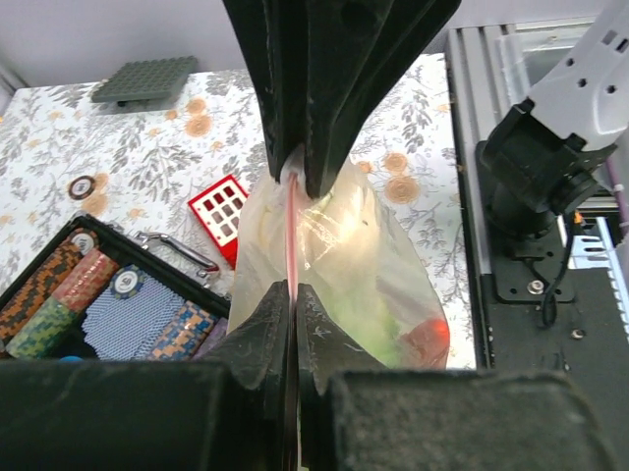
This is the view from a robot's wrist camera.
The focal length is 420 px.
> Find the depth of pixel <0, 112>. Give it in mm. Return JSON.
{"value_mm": 702}
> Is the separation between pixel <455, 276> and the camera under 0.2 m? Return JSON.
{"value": false}
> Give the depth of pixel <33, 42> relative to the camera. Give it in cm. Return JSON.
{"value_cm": 66.2}
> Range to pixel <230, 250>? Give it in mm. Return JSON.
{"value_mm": 458}
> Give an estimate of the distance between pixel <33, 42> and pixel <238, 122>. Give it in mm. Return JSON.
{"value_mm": 384}
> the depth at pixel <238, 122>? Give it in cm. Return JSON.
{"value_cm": 59.4}
